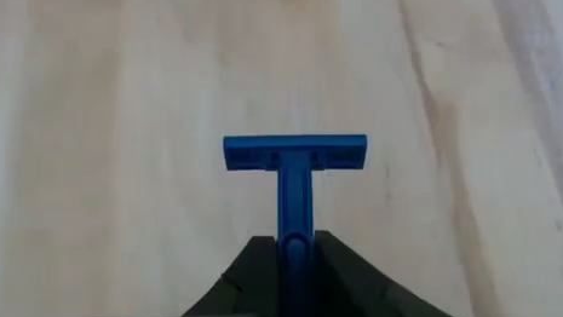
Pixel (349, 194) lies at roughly 16.4 centimetres from the camera.
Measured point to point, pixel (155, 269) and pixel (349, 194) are 8.4 centimetres apart.
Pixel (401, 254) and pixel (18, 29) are 20.8 centimetres apart.
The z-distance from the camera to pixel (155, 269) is 15.0 centimetres.
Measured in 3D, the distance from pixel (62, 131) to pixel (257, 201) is 9.3 centimetres.
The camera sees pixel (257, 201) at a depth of 16.1 centimetres.
